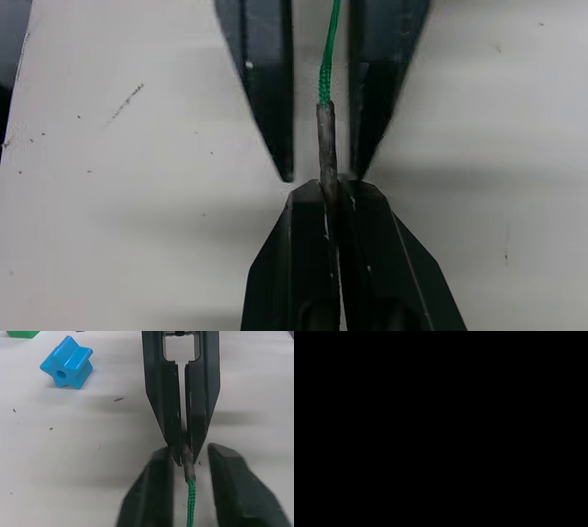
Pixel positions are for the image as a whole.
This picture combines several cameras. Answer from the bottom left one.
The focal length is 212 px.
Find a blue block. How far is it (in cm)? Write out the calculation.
Pixel: (66, 354)
Edge pixels: (55, 383), (85, 347)
Apparent size = sqrt((85 - 55)**2 + (383 - 347)**2) = 47 px
Real size ~ 3.8 cm
Distance = focal length * real size / apparent size = 212 * 3.8 / 47 = 17.1 cm
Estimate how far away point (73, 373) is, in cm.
15.8
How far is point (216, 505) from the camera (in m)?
0.074
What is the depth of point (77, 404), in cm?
16.1
